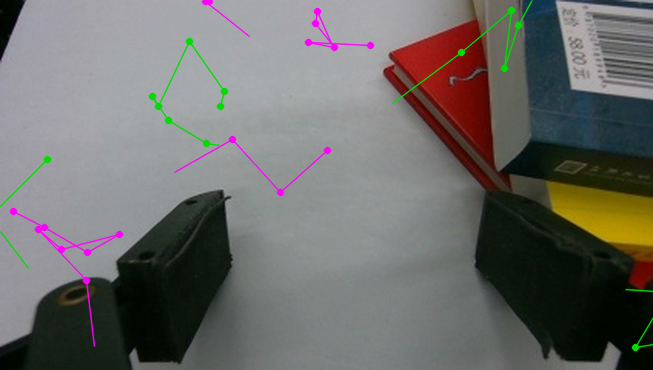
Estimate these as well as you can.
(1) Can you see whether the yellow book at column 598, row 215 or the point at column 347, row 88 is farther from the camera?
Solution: the point at column 347, row 88
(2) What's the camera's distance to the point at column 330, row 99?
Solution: ~134 mm
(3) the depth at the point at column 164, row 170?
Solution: ~118 mm
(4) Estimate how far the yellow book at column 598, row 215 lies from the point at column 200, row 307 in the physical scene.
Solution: ~96 mm
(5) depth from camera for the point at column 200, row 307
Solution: ~75 mm
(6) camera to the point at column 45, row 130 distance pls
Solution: ~126 mm
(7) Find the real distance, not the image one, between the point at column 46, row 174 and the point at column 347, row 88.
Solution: ~115 mm
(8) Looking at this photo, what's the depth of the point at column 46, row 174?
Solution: ~117 mm
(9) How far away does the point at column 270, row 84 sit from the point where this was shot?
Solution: ~138 mm
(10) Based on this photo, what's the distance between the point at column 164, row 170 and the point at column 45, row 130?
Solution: ~53 mm
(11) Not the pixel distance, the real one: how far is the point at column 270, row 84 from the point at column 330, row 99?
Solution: ~26 mm
